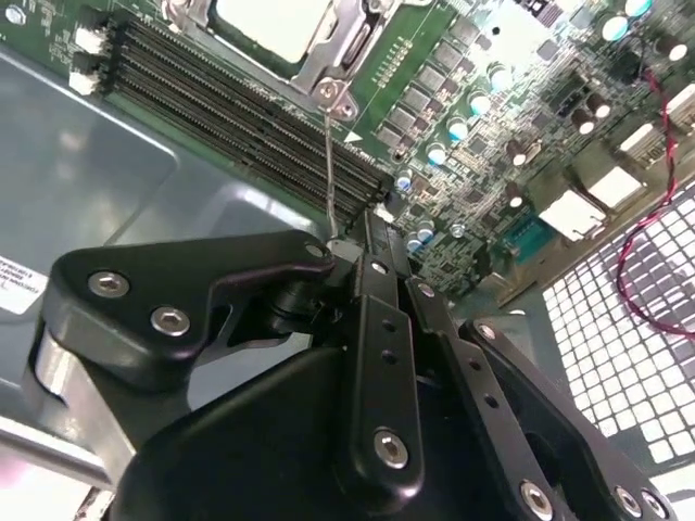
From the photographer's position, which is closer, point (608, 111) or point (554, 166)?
point (608, 111)

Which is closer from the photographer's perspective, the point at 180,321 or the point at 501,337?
the point at 180,321

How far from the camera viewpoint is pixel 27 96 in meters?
0.19

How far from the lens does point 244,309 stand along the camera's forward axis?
0.11 meters

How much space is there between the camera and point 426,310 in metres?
0.12

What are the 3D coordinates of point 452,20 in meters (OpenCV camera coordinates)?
(0.042, -0.094, 0.169)

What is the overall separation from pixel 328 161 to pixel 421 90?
5.6 centimetres

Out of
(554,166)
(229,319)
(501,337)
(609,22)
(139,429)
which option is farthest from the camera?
(554,166)

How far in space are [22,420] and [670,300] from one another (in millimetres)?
197

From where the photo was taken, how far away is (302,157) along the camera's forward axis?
8.47 inches

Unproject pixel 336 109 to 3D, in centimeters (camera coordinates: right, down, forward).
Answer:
(-0.4, -6.8, 19.7)

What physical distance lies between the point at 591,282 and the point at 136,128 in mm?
222

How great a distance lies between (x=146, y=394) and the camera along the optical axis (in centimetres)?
7.0

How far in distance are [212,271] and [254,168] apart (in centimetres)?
14.5

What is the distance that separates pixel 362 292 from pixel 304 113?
4.85 inches

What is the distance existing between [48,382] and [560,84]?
0.20m

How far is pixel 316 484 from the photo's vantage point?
0.06 m

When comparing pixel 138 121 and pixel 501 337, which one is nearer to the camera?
pixel 501 337

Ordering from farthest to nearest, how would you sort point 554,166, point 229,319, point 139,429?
point 554,166 → point 229,319 → point 139,429

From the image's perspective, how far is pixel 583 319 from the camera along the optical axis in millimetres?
171

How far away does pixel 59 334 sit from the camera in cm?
7.0

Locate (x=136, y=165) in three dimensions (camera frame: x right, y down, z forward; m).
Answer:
(-0.098, -0.043, 0.199)

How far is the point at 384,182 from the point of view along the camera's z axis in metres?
0.21
